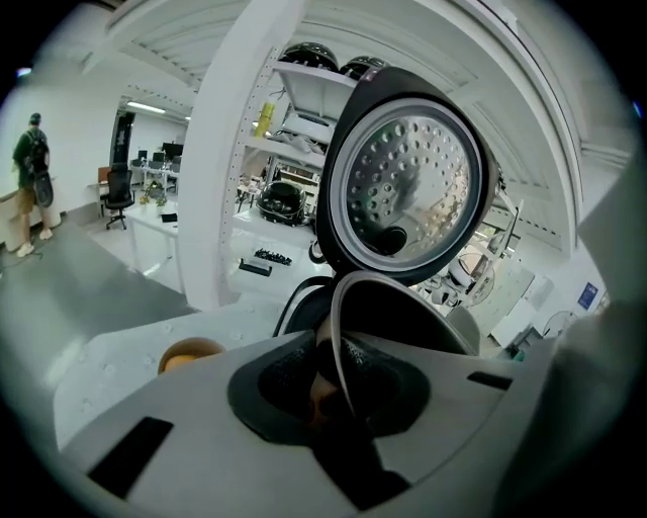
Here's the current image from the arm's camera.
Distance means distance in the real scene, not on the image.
The estimated distance from pixel (x=401, y=179) to pixel (x=401, y=158) is 2.4 centimeters.
Looking at pixel (x=401, y=158) and pixel (x=271, y=195), what sits nearer the lens is pixel (x=401, y=158).
Along the viewing axis, pixel (x=445, y=283) lies beyond pixel (x=401, y=179) by 87.2 centimeters.
Pixel (x=353, y=173) has a depth from the camera of 15.4 centimeters.
Pixel (x=225, y=273) appears at a camera distance of 89.3 centimeters.
Along the camera's viewing axis, pixel (x=227, y=188) is 68.0 centimeters out.
distance from pixel (x=227, y=188) to pixel (x=271, y=195) is roughly 25.6 centimeters
